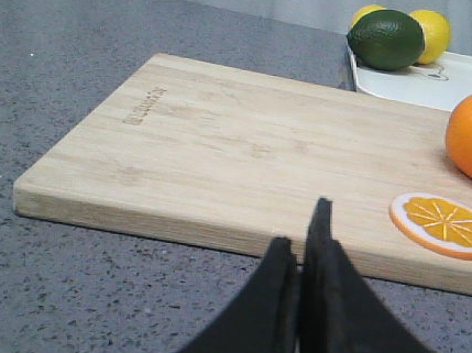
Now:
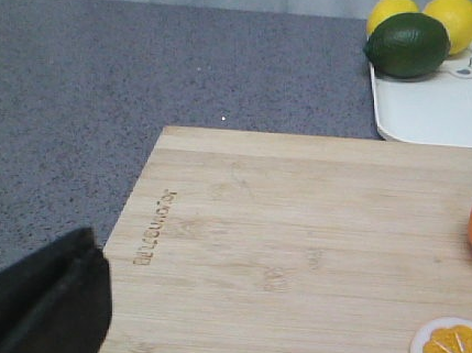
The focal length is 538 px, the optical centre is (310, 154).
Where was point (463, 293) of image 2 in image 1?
[438, 185]
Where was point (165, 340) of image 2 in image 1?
[154, 169]
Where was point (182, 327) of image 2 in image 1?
[170, 164]
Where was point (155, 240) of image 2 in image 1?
[145, 112]
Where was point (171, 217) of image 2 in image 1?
[161, 102]
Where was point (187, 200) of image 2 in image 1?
[177, 95]
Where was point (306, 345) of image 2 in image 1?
[292, 193]
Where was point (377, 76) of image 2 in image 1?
[357, 62]
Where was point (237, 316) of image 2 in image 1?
[225, 166]
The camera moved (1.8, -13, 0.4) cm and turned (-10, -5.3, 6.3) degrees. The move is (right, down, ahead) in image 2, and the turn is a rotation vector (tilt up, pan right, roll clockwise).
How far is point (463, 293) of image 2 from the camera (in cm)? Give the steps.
Same point in image 1: (438, 185)
Lens distortion: small
Corrected for the turn = (438, 185) rotated by (10, 5.3, -6.3) degrees = (491, 73)
Shift in y = 73 - 293 = -220 px
Pixels from centre = 73 - 154 = -81 px
Depth = (focal length · move down - pixels from centre · move ahead) / shift = (538 · (-13) - (-81) · 0.4) / (-220) = (-6994 - (-32.4)) / (-220) = -6961.6 / (-220) = 31.6 cm
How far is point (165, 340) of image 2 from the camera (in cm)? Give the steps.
Same point in image 1: (154, 169)
Lens distortion: small
Corrected for the turn = (154, 169) rotated by (10, 5.3, -6.3) degrees = (203, 90)
Shift in y = 90 - 340 = -250 px
Pixels from centre = 90 - 154 = -64 px
Depth = (focal length · move down - pixels from centre · move ahead) / shift = (538 · (-13) - (-64) · 0.4) / (-250) = (-6994 - (-25.6)) / (-250) = -6968.4 / (-250) = 27.9 cm
